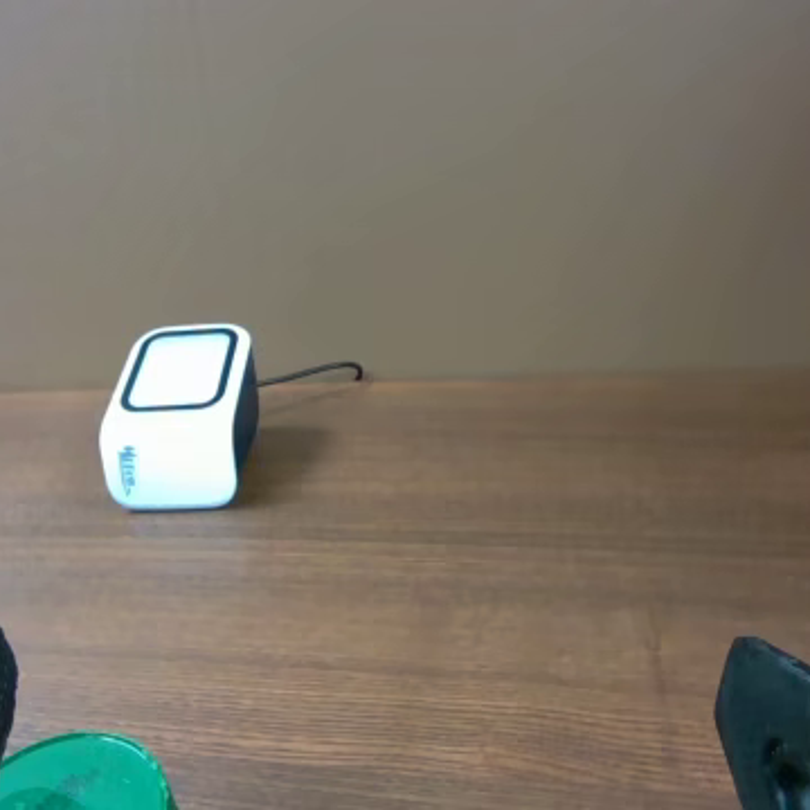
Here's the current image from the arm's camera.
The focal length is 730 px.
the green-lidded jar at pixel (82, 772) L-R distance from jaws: left by 8 cm
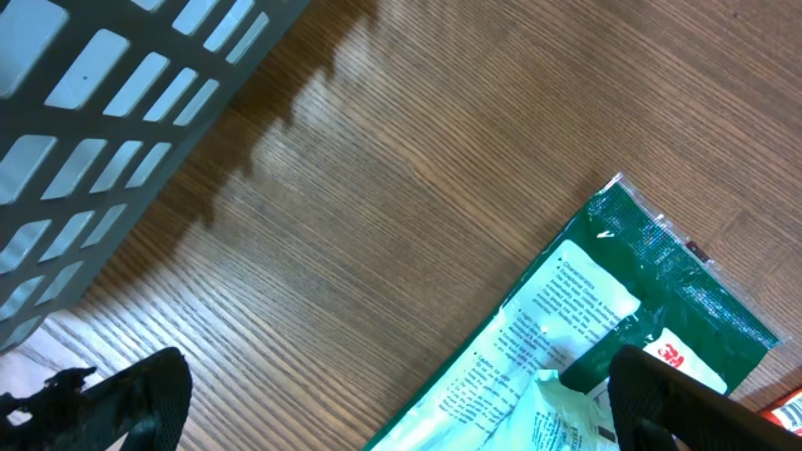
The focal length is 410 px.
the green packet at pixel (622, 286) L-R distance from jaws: right by 12 cm
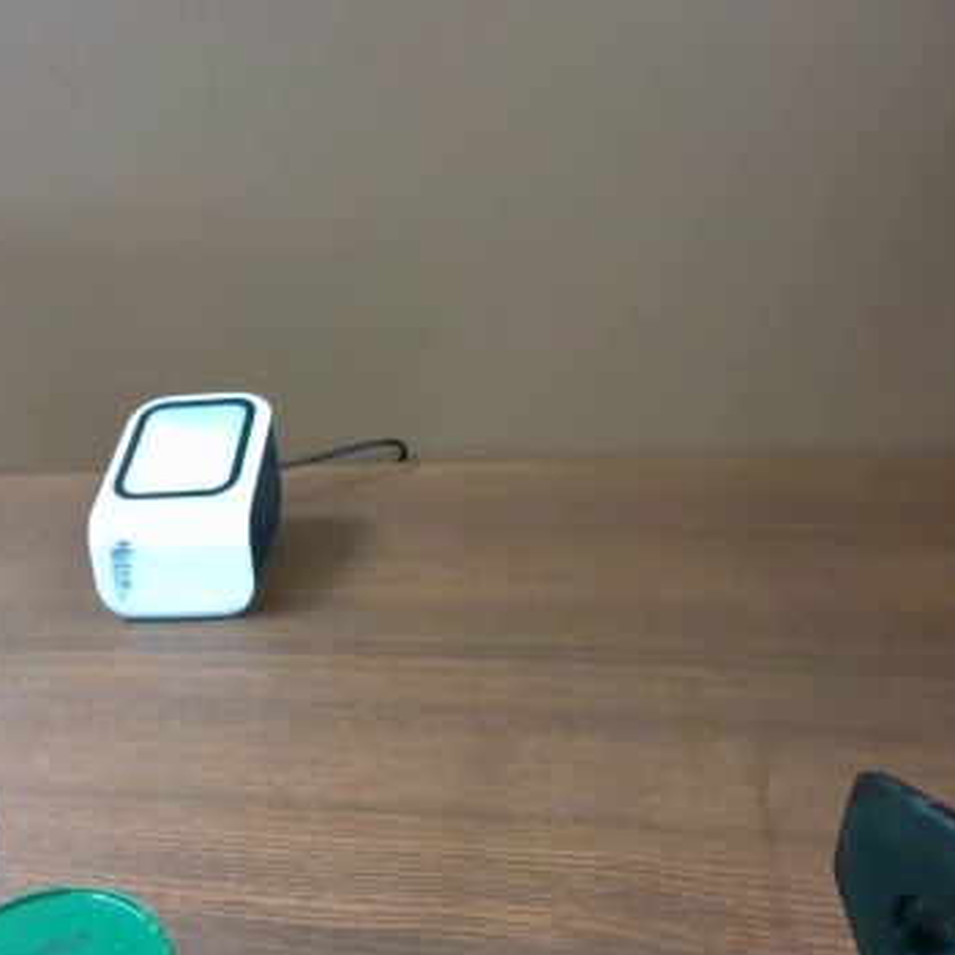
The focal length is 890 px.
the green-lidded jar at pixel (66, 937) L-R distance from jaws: left by 8 cm
